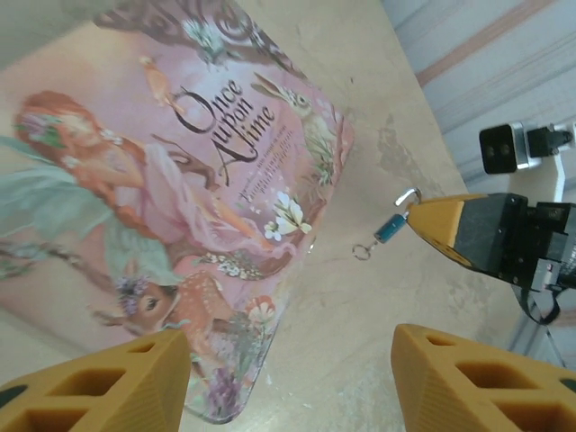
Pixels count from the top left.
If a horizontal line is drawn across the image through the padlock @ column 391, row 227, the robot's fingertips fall below it.
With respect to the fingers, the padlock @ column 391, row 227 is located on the right.
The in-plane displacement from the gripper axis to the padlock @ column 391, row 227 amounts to 84 mm to the right and 61 mm down.
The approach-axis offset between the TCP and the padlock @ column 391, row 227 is 179 mm.
